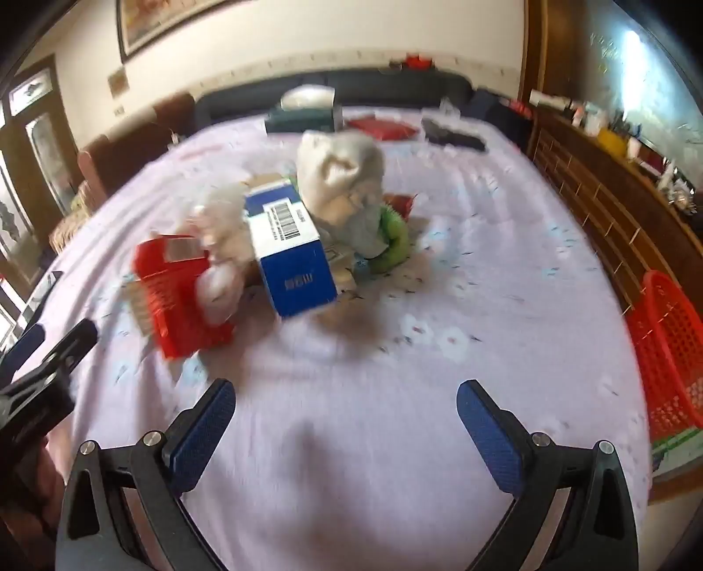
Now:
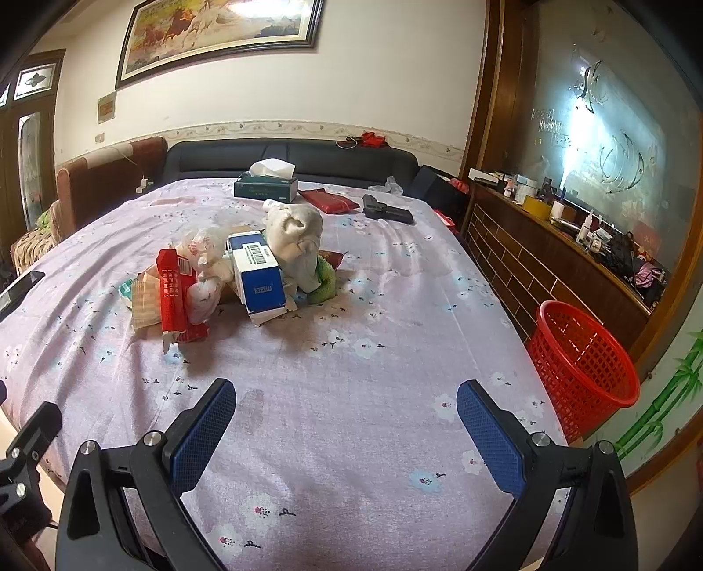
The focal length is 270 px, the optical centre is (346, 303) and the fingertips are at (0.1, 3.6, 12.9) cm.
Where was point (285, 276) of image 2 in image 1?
[335, 243]
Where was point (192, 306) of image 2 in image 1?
[204, 307]
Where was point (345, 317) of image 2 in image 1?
[423, 292]
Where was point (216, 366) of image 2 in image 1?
[248, 385]
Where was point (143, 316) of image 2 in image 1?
[148, 322]
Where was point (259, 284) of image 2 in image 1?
[292, 273]
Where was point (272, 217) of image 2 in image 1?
[302, 162]
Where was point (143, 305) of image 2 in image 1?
[145, 311]
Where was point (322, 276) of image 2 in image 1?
[389, 234]
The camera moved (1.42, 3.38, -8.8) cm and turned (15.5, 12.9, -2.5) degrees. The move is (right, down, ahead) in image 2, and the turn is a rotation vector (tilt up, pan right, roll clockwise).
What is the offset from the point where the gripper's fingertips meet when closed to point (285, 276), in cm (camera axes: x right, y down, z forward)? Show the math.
In image 1: (335, 243)
Lens distortion: small
Corrected for the turn = (335, 243) rotated by (-15.5, -12.9, 2.5) degrees = (274, 315)
Shift in y = 315 - 276 = 39 px
Pixels from centre = 315 - 303 = 12 px
Depth = (focal length * move down - pixels from centre * move ahead) / shift = (270 * 3.38 - 12 * (-8.8)) / 39 = (912.6 - (-105.6)) / 39 = 1018.2 / 39 = 26.1 cm
Right of the camera = (x - centre x) * depth / focal length = (285 - 346) * 26.1 / 270 = -5.9 cm
Down from the camera = (y - centre y) * depth / focal length = (276 - 303) * 26.1 / 270 = -2.6 cm
From the fingertips = (right, down, depth) - fingertips = (-5.9, -2.6, 26.1) - (0.1, 3.6, 12.9) = (-6.0, -6.2, 13.2) cm
Between the fingers? no
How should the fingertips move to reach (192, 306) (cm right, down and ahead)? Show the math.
In image 1: (204, 307)
Lens distortion: large, but it has little effect on this depth
Corrected for the turn = (204, 307) rotated by (-15.5, -12.9, 2.5) degrees = (103, 381)
Shift in x = 103 - 192 = -89 px
Pixels from centre = 103 - 346 = -243 px
Depth = (focal length * move right - pixels from centre * move ahead) / shift = (270 * 1.42 - (-243) * (-8.8)) / (-89) = (383.4 - 2138.4) / (-89) = -1755 / (-89) = 19.7 cm
Right of the camera ≈ -12.7 cm
Down from the camera ≈ 0.3 cm
From the fingertips = (right, down, depth) - fingertips = (-12.7, 0.3, 19.7) - (0.1, 3.6, 12.9) = (-12.8, -3.3, 6.8) cm
Between the fingers? no
